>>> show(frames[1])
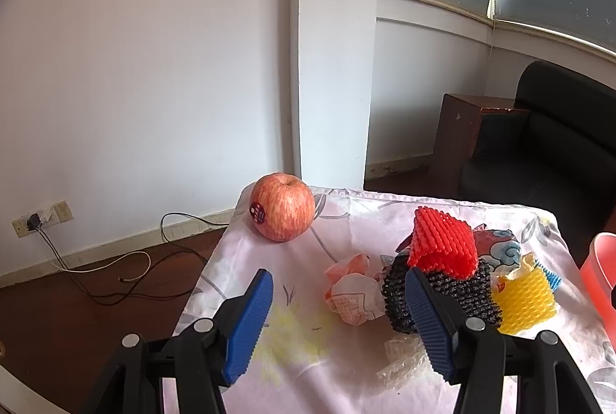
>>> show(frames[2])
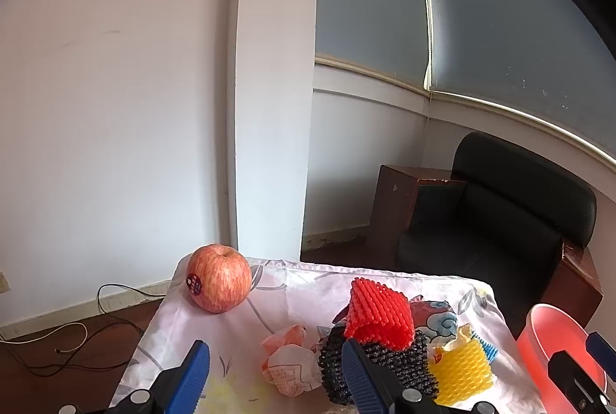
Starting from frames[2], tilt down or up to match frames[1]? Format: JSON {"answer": "down"}
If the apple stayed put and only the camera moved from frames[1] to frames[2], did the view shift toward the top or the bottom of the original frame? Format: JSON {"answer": "the top"}
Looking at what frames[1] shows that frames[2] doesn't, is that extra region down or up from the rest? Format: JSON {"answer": "down"}
